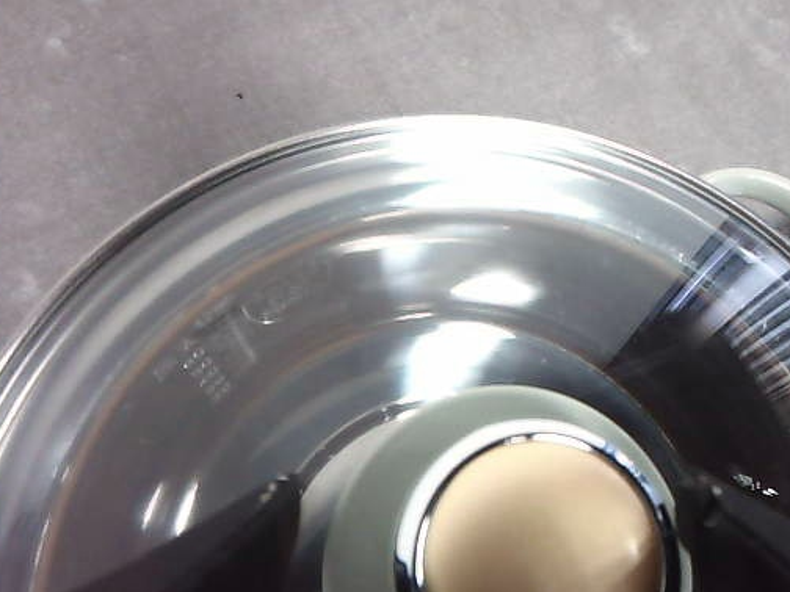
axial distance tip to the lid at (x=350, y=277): 7.0 centimetres
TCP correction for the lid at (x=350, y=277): Left: 3.7 centimetres, then up: 2.3 centimetres
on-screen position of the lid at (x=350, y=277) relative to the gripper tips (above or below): Above
